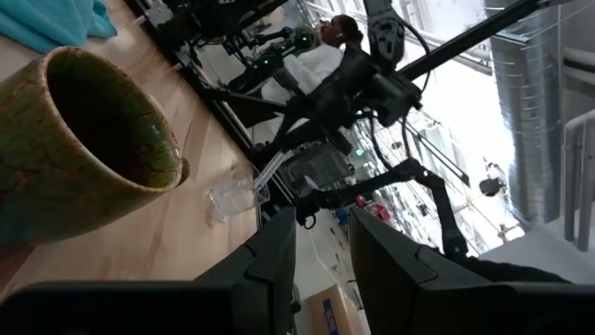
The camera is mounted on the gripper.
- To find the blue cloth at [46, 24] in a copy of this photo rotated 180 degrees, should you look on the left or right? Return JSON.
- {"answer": "right"}
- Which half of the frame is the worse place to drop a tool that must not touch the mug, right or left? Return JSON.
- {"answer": "left"}
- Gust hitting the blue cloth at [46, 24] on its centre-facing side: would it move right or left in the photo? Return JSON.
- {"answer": "left"}
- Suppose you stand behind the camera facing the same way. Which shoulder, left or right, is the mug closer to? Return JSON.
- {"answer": "left"}
